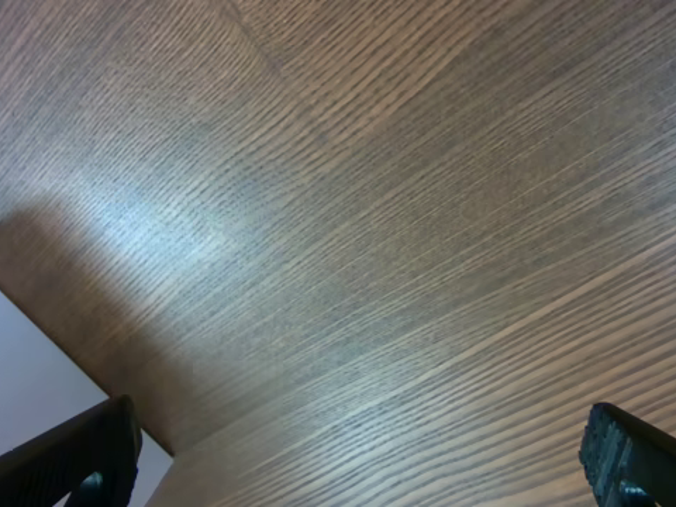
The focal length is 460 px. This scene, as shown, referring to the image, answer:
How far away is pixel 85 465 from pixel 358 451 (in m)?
0.231

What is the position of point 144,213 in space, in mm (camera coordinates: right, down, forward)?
(-101, -21, 247)

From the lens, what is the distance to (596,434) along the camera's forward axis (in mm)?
88

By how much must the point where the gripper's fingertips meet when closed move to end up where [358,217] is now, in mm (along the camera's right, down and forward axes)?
(4, -52, 130)

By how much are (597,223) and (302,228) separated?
0.141 metres

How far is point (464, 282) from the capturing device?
0.743 ft

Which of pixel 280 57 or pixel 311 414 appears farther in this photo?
pixel 311 414

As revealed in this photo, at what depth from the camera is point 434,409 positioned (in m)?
0.260

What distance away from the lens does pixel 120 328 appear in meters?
0.282

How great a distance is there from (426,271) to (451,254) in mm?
16

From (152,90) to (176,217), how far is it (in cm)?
6.3

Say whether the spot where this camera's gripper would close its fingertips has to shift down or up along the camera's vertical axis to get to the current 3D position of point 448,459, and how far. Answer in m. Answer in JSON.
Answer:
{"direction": "down", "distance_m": 0.091}

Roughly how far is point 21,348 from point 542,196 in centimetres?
29.9

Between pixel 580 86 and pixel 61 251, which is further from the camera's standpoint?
pixel 61 251

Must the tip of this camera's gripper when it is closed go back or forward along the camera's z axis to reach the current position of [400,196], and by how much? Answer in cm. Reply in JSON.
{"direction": "forward", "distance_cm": 12.1}

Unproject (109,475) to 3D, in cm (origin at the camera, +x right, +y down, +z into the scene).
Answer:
(-4.1, 4.0, 8.6)

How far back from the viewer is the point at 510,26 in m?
0.179

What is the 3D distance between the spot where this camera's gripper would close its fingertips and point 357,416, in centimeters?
18.9

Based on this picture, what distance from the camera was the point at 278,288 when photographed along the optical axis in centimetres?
24.9

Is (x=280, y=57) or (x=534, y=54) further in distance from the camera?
(x=280, y=57)

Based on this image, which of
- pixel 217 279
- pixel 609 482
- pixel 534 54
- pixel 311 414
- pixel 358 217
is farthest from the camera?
pixel 311 414

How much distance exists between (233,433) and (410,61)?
24.5 cm

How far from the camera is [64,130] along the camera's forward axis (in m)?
0.237

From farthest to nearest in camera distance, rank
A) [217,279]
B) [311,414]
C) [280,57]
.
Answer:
[311,414] > [217,279] > [280,57]

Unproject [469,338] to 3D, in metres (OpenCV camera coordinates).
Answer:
(0.070, 0.045, 0.238)

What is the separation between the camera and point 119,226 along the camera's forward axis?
253 mm

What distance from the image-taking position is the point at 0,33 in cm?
22.3
